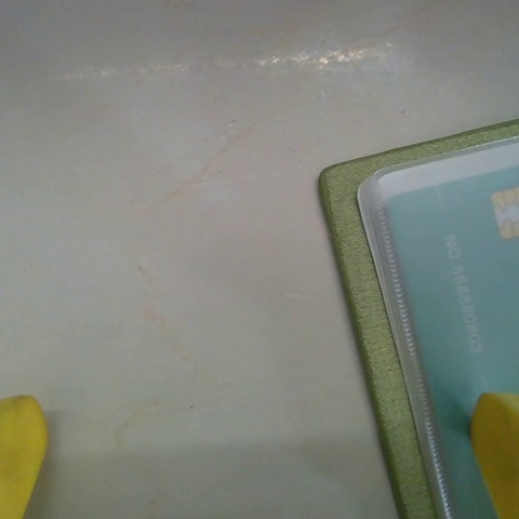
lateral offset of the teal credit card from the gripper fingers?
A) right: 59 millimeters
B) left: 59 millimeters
A) right: 59 millimeters
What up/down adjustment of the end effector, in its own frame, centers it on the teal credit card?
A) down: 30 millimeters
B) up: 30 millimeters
B) up: 30 millimeters
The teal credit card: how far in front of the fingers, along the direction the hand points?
26 millimeters
